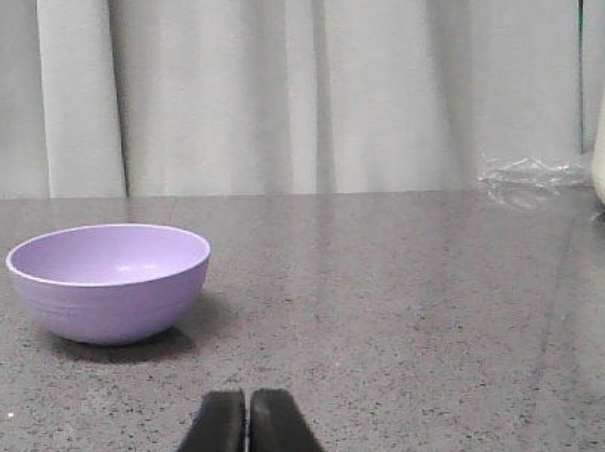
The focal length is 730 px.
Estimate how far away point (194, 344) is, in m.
0.484
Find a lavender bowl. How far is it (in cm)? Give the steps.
Pixel: (120, 300)
Edges: (18, 290), (204, 278)
Apparent size = √((204 − 18)² + (290 − 278)²) = 186 px
True size ≈ 11.5 cm
Distance from the camera = focal length × true size ÷ apparent size = 730 × 11.5 ÷ 186 = 45.1 cm
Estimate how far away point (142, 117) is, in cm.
89.6
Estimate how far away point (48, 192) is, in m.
0.916
